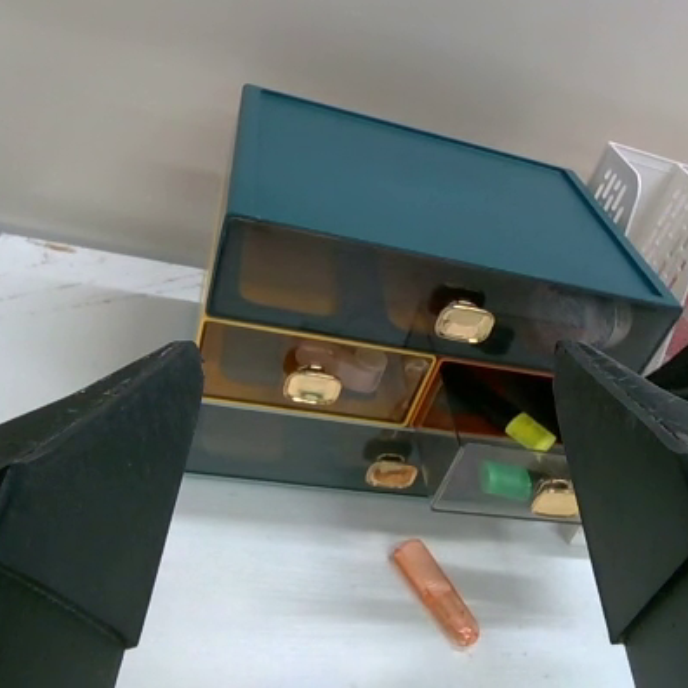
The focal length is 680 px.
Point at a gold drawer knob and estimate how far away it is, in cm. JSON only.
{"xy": [315, 388], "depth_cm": 46.5}
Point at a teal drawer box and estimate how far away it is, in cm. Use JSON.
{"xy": [372, 231], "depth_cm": 43.5}
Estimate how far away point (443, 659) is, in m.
0.460
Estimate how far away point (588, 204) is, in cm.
60.8
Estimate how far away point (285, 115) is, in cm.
55.1
